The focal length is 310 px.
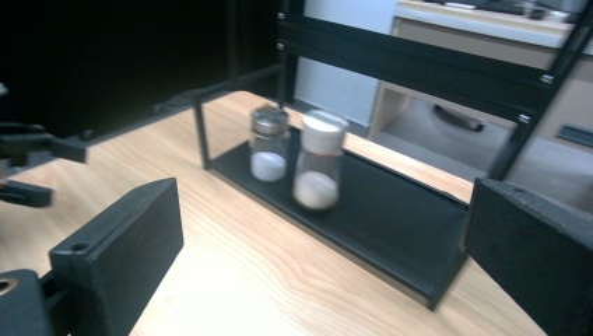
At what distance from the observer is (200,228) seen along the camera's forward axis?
413 millimetres

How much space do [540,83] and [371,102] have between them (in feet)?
5.316

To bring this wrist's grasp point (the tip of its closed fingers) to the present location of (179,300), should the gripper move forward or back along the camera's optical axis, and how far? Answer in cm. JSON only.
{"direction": "forward", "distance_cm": 21.5}

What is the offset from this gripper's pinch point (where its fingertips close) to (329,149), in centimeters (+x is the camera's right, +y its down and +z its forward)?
(3.3, -3.0, 27.2)

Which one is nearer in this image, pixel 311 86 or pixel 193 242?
pixel 193 242

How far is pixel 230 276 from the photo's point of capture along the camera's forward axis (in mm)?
354

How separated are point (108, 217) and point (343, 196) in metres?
0.414

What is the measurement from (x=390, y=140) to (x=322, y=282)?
1.846m

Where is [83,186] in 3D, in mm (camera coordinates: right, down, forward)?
(-334, 29, 474)

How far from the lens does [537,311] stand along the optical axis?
7.1 centimetres

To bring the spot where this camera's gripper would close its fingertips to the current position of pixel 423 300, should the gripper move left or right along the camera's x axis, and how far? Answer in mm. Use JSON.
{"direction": "right", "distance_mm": 132}

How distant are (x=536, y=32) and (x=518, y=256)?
5.130 feet

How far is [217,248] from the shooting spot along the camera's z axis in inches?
15.25

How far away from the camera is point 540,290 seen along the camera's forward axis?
0.230ft

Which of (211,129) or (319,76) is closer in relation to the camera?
(211,129)

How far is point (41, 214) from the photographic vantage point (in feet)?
1.374

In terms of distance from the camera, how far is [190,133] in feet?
2.045

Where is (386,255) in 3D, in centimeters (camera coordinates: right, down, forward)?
(11.2, 10.8, 37.7)

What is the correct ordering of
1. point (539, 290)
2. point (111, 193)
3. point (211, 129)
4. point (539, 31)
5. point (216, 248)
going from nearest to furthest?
point (539, 290) < point (216, 248) < point (111, 193) < point (211, 129) < point (539, 31)

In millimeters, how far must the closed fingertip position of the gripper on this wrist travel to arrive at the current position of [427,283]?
304

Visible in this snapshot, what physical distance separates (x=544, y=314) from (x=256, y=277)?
12.41 inches

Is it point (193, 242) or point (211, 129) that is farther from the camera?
point (211, 129)

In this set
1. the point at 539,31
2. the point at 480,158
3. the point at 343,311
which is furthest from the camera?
the point at 480,158

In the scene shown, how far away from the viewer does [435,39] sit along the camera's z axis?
4.766 feet

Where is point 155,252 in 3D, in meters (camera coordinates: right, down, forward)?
(-0.036, 0.022, 0.077)

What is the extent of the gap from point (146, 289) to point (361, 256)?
33.4cm

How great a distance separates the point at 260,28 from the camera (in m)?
1.631
